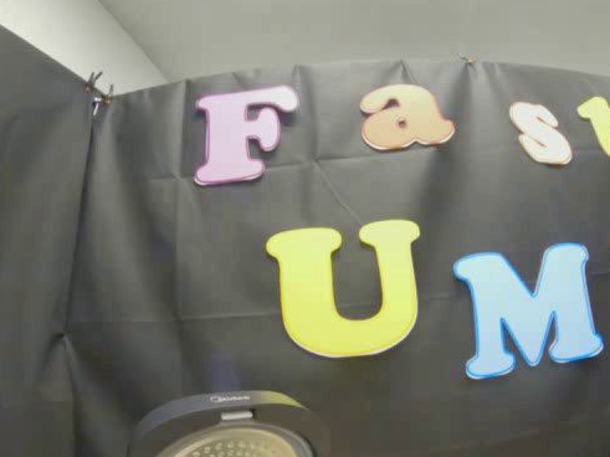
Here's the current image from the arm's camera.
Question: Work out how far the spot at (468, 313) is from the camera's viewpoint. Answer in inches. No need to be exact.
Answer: The spot at (468, 313) sits about 33 inches away.

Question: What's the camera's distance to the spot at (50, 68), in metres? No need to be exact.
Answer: It's about 0.98 metres away.

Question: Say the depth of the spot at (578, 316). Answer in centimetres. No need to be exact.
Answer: Close to 80 centimetres.

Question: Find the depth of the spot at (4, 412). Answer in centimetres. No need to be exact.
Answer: I'd say 58 centimetres.

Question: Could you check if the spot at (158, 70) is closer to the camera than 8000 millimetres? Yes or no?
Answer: yes

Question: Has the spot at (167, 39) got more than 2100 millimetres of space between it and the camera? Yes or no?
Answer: yes

